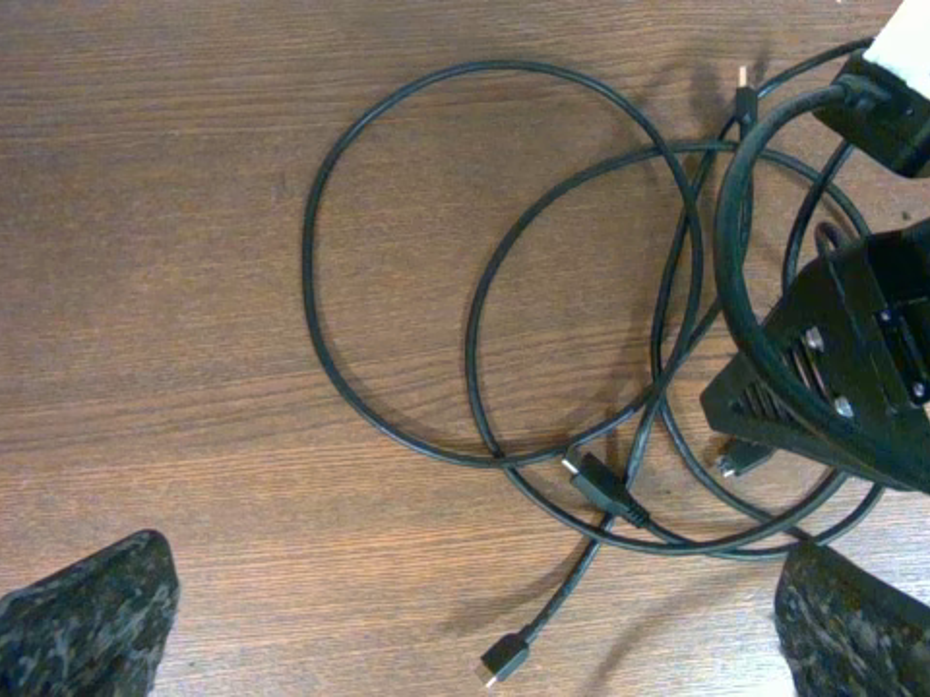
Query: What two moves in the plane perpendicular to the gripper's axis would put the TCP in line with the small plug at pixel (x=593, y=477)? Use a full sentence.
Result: The gripper should go 53 mm to the right and 127 mm down.
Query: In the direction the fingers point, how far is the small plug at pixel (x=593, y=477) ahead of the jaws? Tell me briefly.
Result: Roughly 189 mm ahead of the tips.
